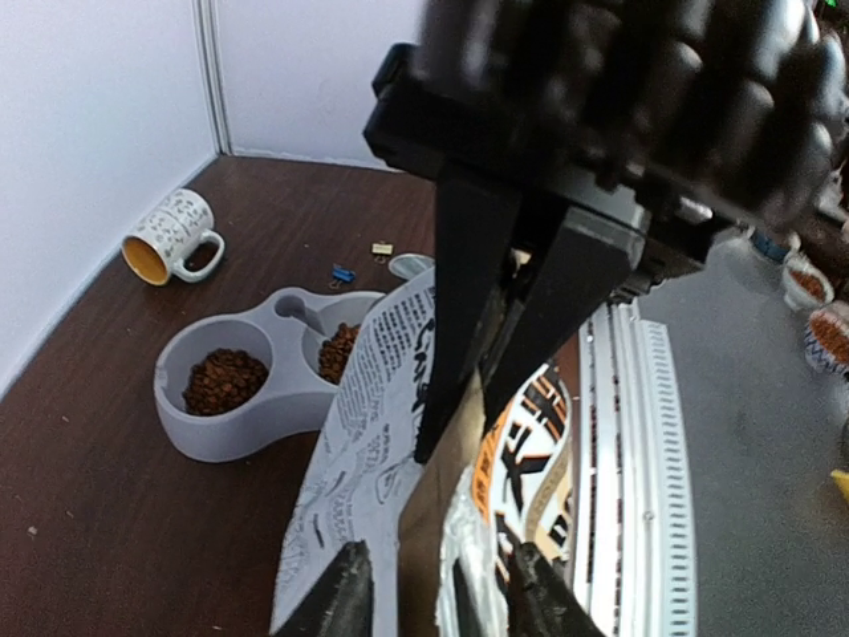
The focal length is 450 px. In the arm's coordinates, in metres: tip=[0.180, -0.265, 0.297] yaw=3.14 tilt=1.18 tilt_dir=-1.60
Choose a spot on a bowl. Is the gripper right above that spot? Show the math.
Bowl: at (199, 431)
Spot straight below the gripper: below the image
Error right in the image ≈ -0.203 m
Error up in the image ≈ 0.154 m
Image right, in the arm's axes = (cos(yaw), sin(yaw)) = (cos(3.14), sin(3.14)) = (-1.000, 0.002)
Image up, in the arm's axes = (-sin(yaw), cos(yaw)) = (-0.002, -1.000)
Move = error right · image right + error up · image up = -0.203 · (-1.000, 0.002) + 0.154 · (-0.002, -1.000) = (0.203, -0.154) m
Goal = tip + move = (0.180, -0.265) + (0.203, -0.154) = (0.383, -0.419) m
Distance to move = √(0.203² + (-0.154)²) = 0.255 m
Lined up (within 0.02 m)? 0.255 ≥ 0.02, so no
